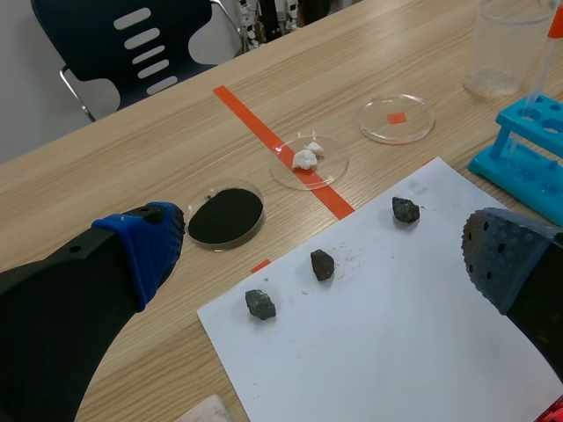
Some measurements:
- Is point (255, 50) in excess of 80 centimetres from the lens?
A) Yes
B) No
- B)
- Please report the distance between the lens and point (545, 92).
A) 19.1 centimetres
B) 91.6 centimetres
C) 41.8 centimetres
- C)
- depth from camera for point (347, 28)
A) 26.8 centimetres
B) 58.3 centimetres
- B)
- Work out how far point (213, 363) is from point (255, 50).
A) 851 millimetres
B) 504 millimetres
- B)
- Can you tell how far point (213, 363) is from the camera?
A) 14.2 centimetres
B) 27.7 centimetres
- B)
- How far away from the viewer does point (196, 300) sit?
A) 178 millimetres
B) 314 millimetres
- B)
